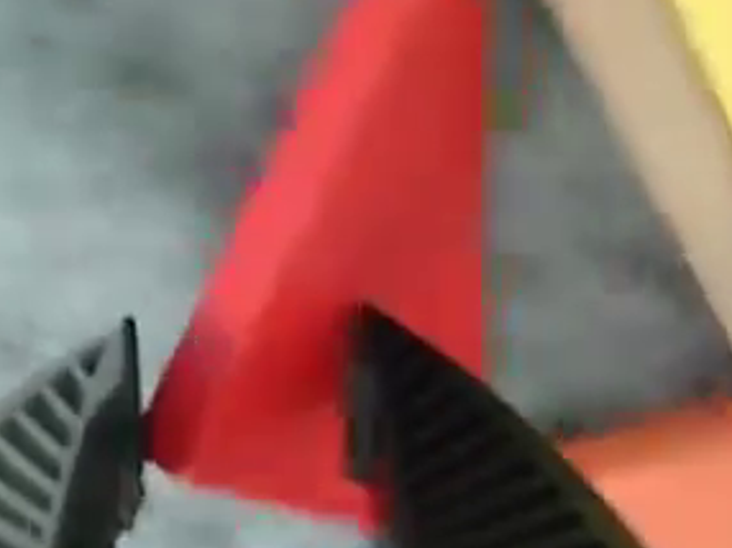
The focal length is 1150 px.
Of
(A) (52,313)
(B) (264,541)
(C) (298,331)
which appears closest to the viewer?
(C) (298,331)

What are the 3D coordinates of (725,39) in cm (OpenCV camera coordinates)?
(3.8, -2.5, 12.6)

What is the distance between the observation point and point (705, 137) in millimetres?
131

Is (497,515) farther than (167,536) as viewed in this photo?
No

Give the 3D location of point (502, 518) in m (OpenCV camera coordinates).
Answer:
(0.011, 0.020, 0.098)

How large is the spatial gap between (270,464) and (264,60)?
0.04 m

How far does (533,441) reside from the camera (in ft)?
0.35

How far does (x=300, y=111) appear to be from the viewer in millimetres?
117

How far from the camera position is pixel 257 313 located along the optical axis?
0.373 ft

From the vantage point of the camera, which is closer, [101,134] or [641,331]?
[101,134]

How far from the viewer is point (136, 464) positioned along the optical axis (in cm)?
11.6

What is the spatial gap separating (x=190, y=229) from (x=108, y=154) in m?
0.01

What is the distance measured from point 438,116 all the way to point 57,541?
6.0 cm

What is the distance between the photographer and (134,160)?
0.430 ft

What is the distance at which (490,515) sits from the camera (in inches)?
3.87

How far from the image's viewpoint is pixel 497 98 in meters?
0.13

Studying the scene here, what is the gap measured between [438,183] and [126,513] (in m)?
0.05
